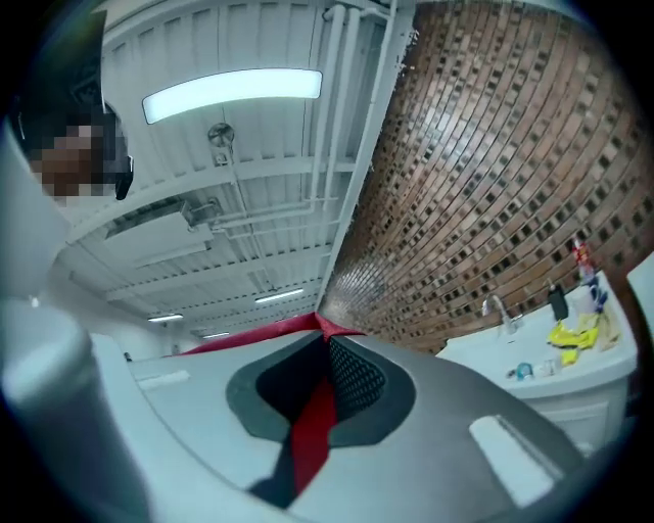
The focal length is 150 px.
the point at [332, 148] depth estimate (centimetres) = 128.9
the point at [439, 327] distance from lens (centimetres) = 96.5
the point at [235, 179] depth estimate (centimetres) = 127.9
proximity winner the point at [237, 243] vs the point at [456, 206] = point at [456, 206]
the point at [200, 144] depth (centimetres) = 99.9
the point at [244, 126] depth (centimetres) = 105.7
